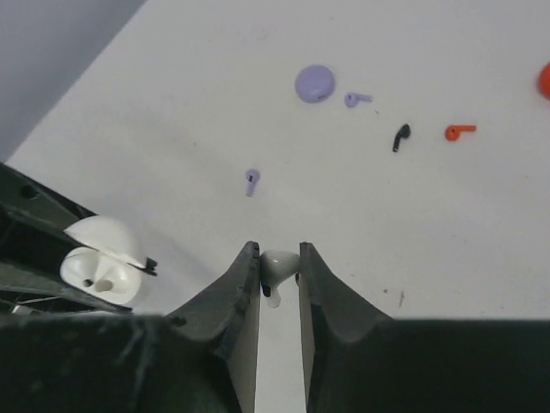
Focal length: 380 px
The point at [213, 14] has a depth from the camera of 599 millimeters.
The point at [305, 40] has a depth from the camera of 520 millimeters.
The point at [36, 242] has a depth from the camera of 241 millimeters.
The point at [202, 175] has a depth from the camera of 480 millimeters.
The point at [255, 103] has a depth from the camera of 501 millimeters.
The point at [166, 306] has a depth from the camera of 424 millimeters.
